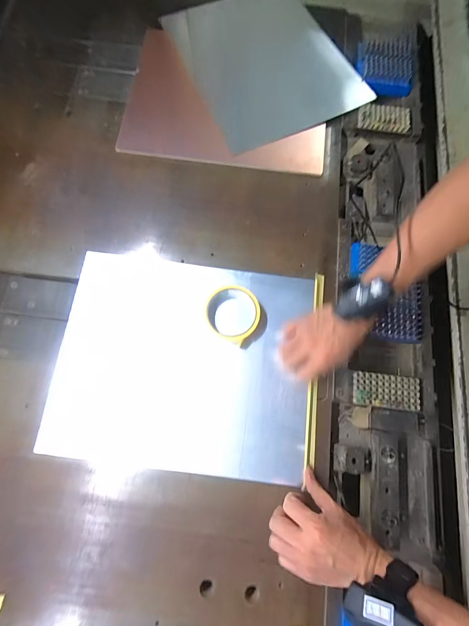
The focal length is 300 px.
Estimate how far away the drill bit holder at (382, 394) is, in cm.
47.7
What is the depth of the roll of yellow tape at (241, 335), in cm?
49.7
